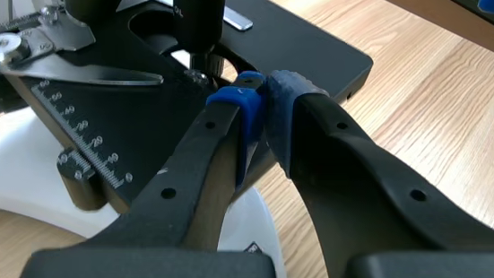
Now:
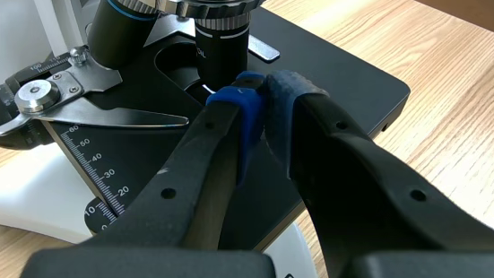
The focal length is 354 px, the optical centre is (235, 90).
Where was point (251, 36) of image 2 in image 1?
[226, 5]
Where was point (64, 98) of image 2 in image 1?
[34, 53]
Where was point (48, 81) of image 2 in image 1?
[18, 35]
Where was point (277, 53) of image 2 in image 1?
[250, 23]
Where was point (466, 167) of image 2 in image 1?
[418, 150]
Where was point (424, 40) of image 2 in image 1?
[385, 34]
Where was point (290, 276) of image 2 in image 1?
[254, 244]
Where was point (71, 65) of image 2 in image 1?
[41, 24]
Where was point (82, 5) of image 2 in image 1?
out of view
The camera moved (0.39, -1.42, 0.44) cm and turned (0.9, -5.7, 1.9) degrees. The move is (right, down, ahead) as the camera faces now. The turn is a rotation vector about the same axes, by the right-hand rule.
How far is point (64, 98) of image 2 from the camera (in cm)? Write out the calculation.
In image 1: (34, 53)
Lens distortion: small
Without the rotation = (34, 53) rotated by (-0.9, 5.7, -1.9) degrees = (77, 66)
Shift in y = 66 - 98 = -32 px
Pixels from centre = 66 - 90 = -24 px
Depth = (focal length * move down - pixels from centre * move ahead) / shift = (354 * (-1.42) - (-24) * 0.44) / (-32) = (-502.68 - (-10.56)) / (-32) = -492.12 / (-32) = 15.4 cm
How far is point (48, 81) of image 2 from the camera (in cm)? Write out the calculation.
In image 1: (18, 35)
Lens distortion: small
Without the rotation = (18, 35) rotated by (-0.9, 5.7, -1.9) degrees = (63, 50)
Shift in y = 50 - 81 = -31 px
Pixels from centre = 50 - 90 = -40 px
Depth = (focal length * move down - pixels from centre * move ahead) / shift = (354 * (-1.42) - (-40) * 0.44) / (-31) = (-502.68 - (-17.6)) / (-31) = -485.08 / (-31) = 15.6 cm
